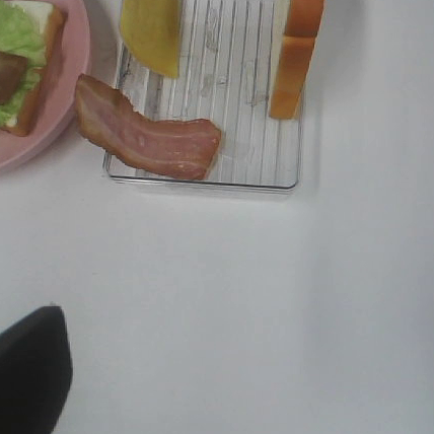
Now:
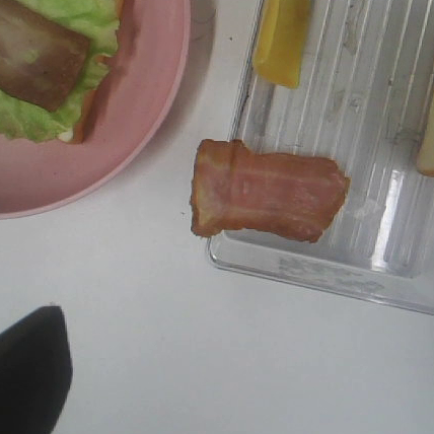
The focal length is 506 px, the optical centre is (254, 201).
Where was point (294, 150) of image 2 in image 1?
[182, 119]
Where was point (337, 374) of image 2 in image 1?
[238, 283]
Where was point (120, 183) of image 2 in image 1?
[57, 161]
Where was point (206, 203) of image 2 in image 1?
[90, 118]
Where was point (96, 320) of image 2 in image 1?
[43, 265]
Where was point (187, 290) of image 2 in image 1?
[111, 232]
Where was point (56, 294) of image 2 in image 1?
[12, 249]
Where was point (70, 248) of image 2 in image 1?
[22, 213]
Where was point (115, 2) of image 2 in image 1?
[44, 38]
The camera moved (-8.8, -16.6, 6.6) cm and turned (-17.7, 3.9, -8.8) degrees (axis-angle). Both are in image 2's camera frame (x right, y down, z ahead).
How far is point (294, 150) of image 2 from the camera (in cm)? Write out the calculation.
Match in image 1: (182, 119)
Lens distortion: small
Corrected for the turn = (182, 119) rotated by (17.7, -3.9, 8.8) degrees = (164, -72)
Parallax in y = -72 - 150 = -222 px
Pixels from centre = -72 - 201 = -273 px
Depth = (focal length × move down - pixels from centre × move ahead) / parallax = (506 × (-16.6) - (-273) × 6.6) / (-222) = (-8399.6 - (-1801.8)) / (-222) = -6597.8 / (-222) = 29.7 cm
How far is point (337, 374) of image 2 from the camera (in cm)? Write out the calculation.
Match in image 1: (238, 283)
Lens distortion: small
Corrected for the turn = (238, 283) rotated by (17.7, -3.9, 8.8) degrees = (203, 120)
Parallax in y = 120 - 374 = -254 px
Pixels from centre = 120 - 201 = -81 px
Depth = (focal length × move down - pixels from centre × move ahead) / parallax = (506 × (-16.6) - (-81) × 6.6) / (-254) = (-8399.6 - (-534.6)) / (-254) = -7865 / (-254) = 31.0 cm
